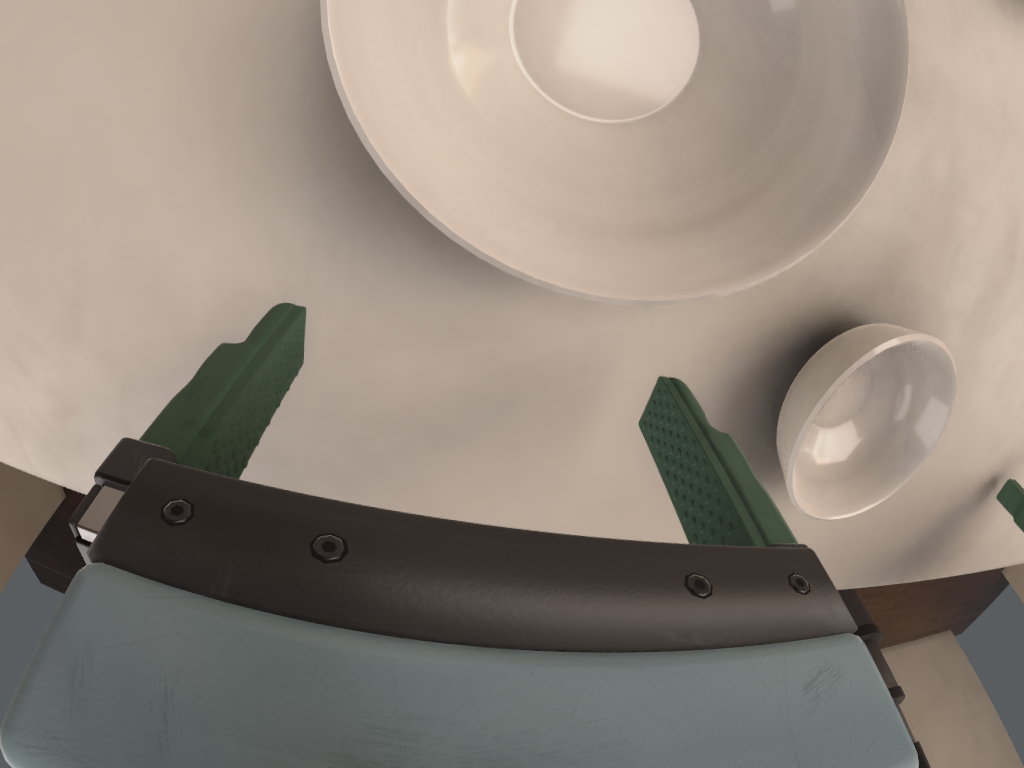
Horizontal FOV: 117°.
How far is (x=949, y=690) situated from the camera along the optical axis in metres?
1.96

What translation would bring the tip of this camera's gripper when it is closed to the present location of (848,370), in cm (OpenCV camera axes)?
(13.4, 0.0, 0.5)

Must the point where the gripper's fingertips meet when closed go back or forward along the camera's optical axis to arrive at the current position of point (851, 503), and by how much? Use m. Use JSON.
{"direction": "forward", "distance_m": 0.052}

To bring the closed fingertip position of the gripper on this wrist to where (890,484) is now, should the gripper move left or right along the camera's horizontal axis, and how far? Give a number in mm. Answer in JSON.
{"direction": "right", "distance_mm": 199}

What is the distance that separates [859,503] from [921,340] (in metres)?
0.09

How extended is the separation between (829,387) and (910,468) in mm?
96

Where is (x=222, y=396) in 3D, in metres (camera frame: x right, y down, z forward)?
(-0.060, 0.003, 0.093)

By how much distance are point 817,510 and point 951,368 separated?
9.1cm

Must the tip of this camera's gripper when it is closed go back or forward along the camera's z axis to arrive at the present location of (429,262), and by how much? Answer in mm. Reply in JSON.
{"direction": "forward", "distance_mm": 21}

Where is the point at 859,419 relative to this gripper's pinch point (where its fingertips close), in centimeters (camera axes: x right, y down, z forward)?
(18.6, 2.3, 6.2)

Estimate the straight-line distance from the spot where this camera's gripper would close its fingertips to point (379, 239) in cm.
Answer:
6.2

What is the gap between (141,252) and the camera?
6.29 inches

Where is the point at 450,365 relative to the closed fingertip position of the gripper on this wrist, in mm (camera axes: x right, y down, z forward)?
(-15, -3, 43)

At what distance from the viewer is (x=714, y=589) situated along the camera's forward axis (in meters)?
0.06

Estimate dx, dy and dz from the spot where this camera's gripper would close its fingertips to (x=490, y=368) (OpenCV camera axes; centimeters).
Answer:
(0.0, -0.1, 4.5)

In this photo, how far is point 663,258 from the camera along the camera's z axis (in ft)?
0.43

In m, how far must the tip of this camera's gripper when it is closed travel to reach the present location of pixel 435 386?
0.05

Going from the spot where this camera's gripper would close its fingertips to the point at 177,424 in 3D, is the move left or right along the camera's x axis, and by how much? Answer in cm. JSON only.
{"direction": "left", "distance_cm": 5.5}

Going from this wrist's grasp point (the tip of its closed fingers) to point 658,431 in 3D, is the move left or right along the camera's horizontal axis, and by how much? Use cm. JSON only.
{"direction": "right", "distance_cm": 5.4}

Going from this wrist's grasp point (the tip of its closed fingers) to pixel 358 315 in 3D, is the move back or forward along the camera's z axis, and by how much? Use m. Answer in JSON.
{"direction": "forward", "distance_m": 0.030}
